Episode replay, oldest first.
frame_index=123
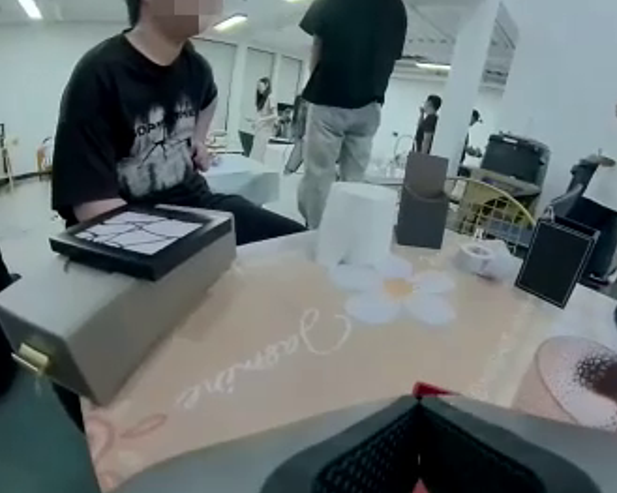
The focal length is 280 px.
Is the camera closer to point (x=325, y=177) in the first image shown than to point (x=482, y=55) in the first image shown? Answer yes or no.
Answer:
Yes.
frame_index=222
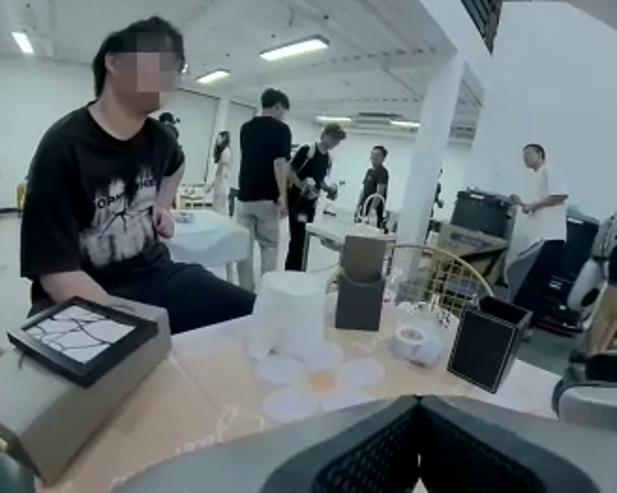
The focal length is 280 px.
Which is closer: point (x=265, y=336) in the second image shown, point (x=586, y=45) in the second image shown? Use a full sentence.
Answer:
Depth-wise, of point (x=265, y=336) in the second image shown and point (x=586, y=45) in the second image shown, the nearer is point (x=265, y=336) in the second image shown.
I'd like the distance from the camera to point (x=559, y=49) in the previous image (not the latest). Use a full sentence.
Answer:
Point (x=559, y=49) in the previous image (not the latest) is at a depth of 1.78 m.
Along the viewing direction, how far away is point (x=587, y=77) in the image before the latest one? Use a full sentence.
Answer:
The camera depth at point (x=587, y=77) in the image before the latest one is 1.63 m.
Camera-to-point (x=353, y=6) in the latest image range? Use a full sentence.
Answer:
Point (x=353, y=6) in the latest image has a depth from the camera of 2.25 m.
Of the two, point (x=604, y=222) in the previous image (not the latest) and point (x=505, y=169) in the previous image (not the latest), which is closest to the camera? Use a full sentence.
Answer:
Of point (x=604, y=222) in the previous image (not the latest) and point (x=505, y=169) in the previous image (not the latest), the lower depth value goes to point (x=604, y=222) in the previous image (not the latest).
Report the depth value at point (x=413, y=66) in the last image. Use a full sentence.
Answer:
The camera depth at point (x=413, y=66) in the last image is 2.87 m.
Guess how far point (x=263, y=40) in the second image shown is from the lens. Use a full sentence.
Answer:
The distance between the lens and point (x=263, y=40) in the second image shown is 3.29 m.
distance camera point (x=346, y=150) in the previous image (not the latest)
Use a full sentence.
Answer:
Point (x=346, y=150) in the previous image (not the latest) sits 1.40 m from the camera.
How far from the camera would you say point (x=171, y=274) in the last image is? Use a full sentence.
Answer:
The depth of point (x=171, y=274) in the last image is 0.85 m.
